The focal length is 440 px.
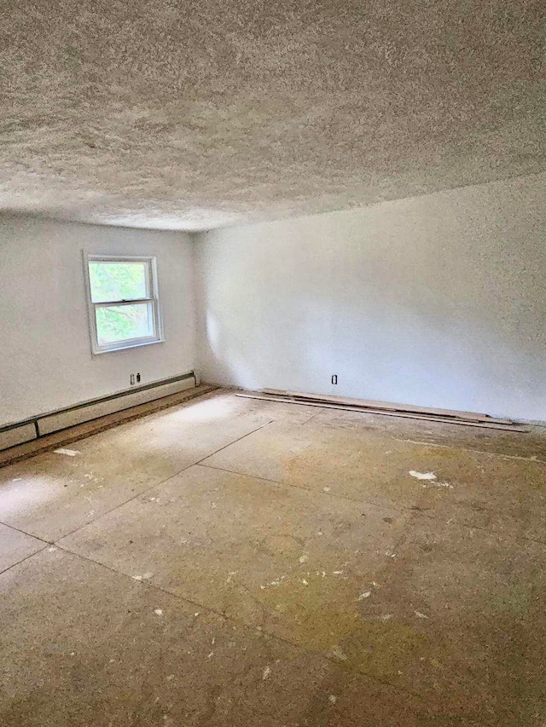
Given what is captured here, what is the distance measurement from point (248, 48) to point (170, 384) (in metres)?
4.85

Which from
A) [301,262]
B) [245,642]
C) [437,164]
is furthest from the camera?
[301,262]

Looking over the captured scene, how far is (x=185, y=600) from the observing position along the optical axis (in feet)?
7.01

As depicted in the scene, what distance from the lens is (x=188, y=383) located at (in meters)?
6.33

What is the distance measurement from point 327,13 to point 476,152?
6.80 feet

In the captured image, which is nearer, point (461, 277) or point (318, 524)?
point (318, 524)

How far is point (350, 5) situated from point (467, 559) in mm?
2531

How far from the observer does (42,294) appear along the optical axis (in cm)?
441

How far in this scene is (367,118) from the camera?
7.34 feet

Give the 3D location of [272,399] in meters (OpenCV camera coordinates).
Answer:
(-0.01, 0.46, 5.64)

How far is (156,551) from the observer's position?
253 centimetres

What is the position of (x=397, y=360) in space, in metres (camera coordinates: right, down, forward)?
(1.40, -0.03, 4.91)

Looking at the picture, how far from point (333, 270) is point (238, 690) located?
14.2 ft

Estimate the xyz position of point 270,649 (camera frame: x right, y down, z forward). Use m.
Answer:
(-0.01, 1.20, 1.84)

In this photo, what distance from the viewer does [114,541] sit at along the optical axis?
2.64 metres

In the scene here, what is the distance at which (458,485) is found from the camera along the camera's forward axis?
321cm

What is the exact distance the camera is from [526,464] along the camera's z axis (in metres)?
3.50

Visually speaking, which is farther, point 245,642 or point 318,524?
point 318,524

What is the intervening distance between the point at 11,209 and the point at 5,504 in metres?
2.46

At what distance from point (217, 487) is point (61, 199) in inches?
103

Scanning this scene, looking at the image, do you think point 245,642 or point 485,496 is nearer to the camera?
point 245,642

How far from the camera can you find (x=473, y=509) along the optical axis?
113 inches

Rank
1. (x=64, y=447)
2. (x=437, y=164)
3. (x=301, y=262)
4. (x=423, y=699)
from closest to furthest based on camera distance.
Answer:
(x=423, y=699), (x=437, y=164), (x=64, y=447), (x=301, y=262)
